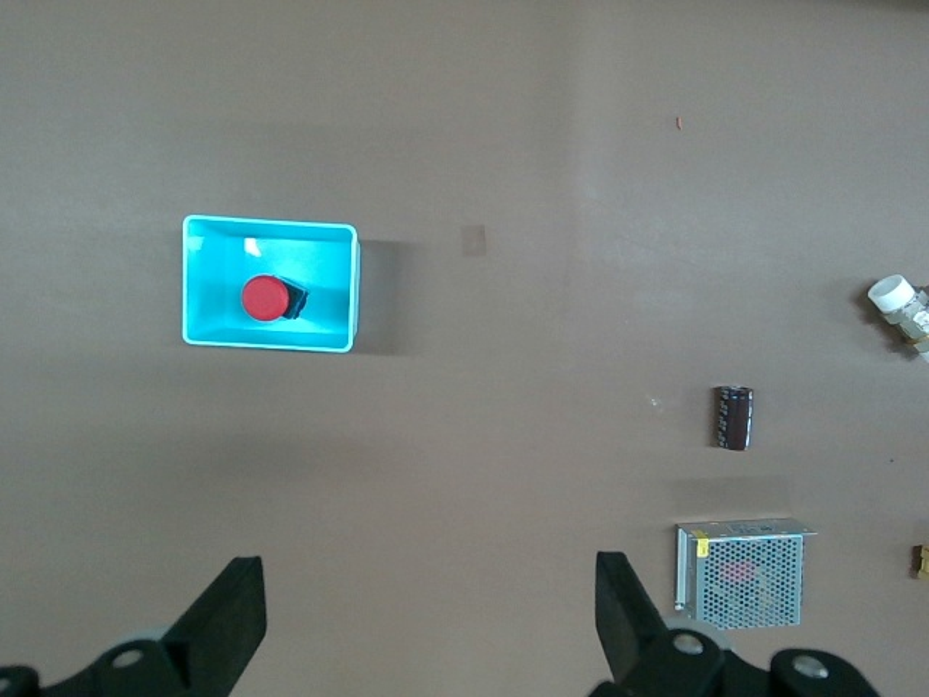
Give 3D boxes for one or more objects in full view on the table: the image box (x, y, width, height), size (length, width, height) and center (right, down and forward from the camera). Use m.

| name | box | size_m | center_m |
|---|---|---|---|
| clear bottle white cap | [868, 274, 48, 40] | [0.034, 0.027, 0.031] | [0.420, -0.055, 0.554] |
| black cylindrical capacitor | [717, 386, 36, 64] | [0.062, 0.026, 0.026] | [0.271, 0.068, 0.563] |

